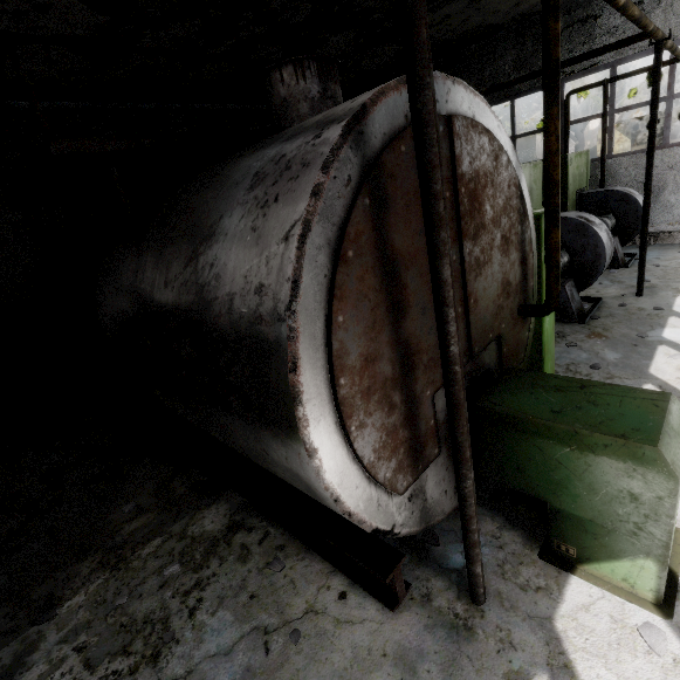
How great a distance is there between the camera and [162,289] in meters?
3.16

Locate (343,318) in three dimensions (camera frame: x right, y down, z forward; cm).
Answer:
(2, -12, 213)

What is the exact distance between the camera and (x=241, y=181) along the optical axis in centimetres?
265

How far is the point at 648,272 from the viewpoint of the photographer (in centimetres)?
884

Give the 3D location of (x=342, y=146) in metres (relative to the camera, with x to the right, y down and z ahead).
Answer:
(0.01, -1.05, 2.03)

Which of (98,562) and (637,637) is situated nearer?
(637,637)

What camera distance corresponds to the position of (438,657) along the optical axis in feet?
8.52

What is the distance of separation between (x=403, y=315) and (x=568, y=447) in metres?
1.50

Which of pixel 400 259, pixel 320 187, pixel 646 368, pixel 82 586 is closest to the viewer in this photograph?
pixel 320 187

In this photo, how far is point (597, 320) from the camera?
700cm

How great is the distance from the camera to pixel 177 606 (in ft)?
11.2

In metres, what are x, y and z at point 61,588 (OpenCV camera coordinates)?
(-2.82, 2.51, 3.89)

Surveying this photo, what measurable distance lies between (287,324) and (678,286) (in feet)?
31.0

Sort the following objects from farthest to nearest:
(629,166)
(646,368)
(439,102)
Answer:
(629,166) > (646,368) > (439,102)

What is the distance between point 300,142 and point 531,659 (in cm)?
369

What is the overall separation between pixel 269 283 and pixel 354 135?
0.95 meters

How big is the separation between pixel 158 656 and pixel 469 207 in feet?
14.3

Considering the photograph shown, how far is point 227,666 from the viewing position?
2.85 meters

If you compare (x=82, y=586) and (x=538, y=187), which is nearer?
(x=82, y=586)

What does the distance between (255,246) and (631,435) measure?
262cm

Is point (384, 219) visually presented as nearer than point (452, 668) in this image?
Yes

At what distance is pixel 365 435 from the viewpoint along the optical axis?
2379mm

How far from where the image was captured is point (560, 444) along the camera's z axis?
2.62m
